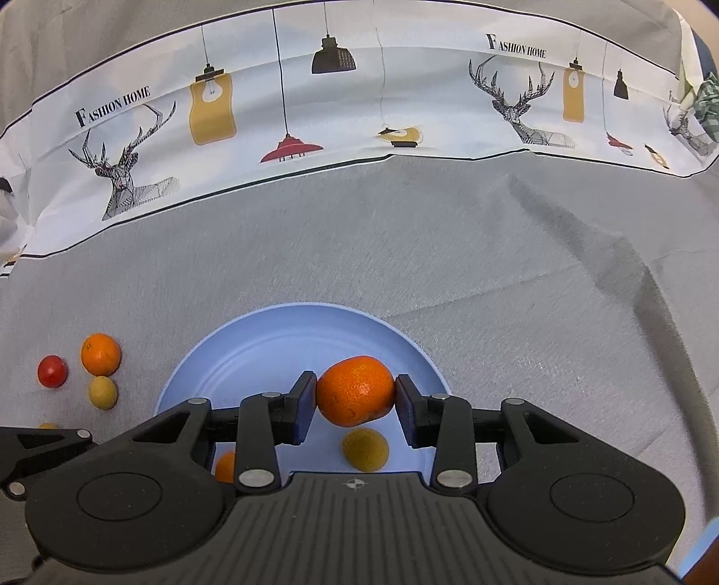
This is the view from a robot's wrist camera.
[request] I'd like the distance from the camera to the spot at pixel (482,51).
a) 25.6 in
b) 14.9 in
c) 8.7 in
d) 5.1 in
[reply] b
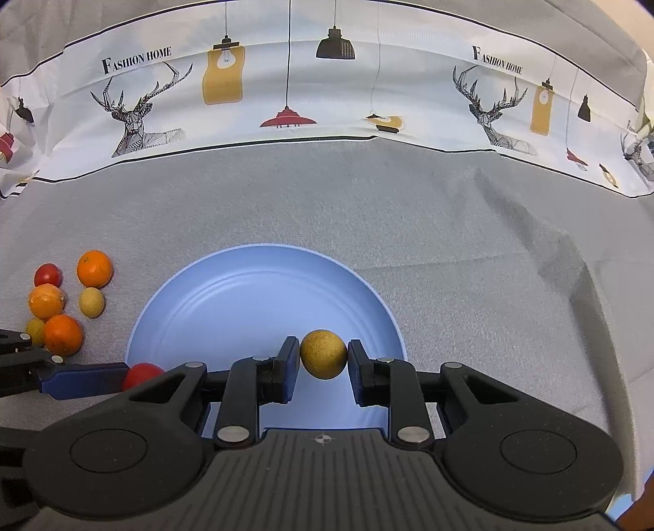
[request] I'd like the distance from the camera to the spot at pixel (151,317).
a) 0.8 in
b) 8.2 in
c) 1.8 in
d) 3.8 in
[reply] b
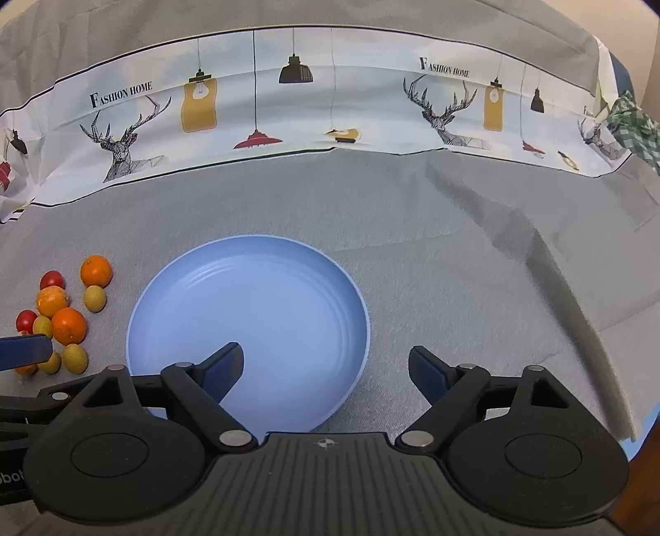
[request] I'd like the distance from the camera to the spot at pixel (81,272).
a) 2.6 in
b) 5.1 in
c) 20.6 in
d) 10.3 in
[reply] d
